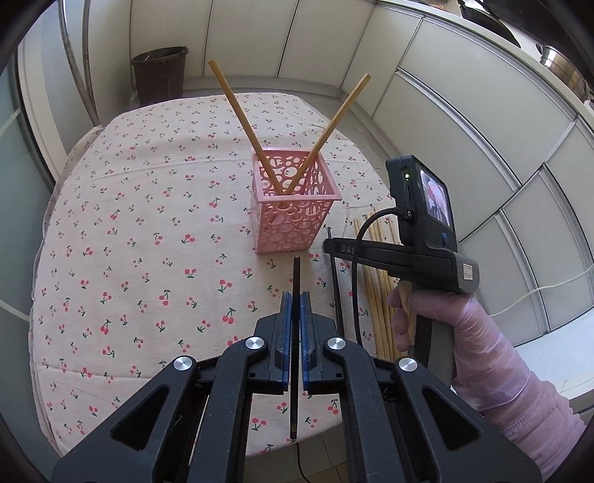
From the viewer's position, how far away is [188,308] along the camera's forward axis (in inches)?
8.52

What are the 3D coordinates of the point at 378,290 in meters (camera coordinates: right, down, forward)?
(0.105, 0.062, 0.280)

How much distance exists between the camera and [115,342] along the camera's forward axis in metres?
0.170

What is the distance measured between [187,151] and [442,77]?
874mm

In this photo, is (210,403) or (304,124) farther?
(304,124)

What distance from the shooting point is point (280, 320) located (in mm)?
96

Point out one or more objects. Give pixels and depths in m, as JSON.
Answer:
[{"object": "cherry-print tablecloth", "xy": [149, 222], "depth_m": 0.253}]

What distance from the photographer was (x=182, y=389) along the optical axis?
0.052 metres

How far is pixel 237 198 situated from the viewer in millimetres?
306

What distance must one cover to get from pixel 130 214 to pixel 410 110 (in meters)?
0.995

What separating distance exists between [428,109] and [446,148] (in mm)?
180

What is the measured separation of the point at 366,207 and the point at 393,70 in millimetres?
883

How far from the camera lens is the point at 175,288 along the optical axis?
22.3 cm

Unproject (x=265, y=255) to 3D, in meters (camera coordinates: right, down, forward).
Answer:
(-0.038, 0.015, 0.272)

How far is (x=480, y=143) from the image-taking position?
19.84 inches

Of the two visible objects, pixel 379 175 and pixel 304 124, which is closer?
pixel 304 124

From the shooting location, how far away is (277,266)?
0.270m

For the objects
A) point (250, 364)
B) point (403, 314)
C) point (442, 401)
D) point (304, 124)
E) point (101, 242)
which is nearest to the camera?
point (442, 401)
